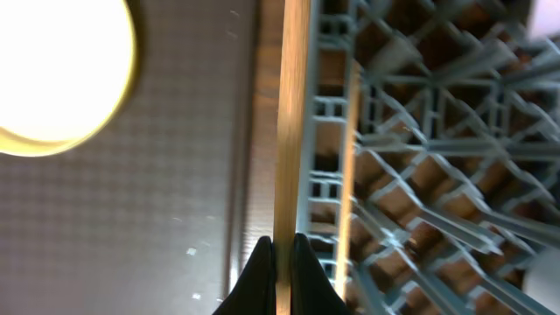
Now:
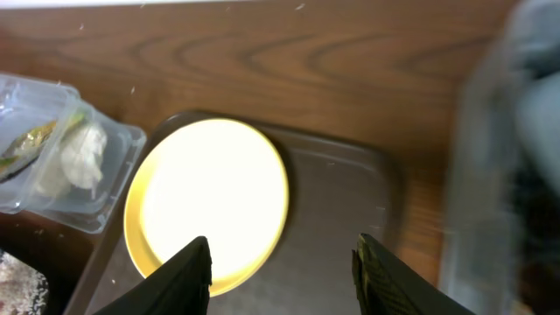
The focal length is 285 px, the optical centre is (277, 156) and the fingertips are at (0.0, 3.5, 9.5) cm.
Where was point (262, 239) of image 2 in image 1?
[106, 95]
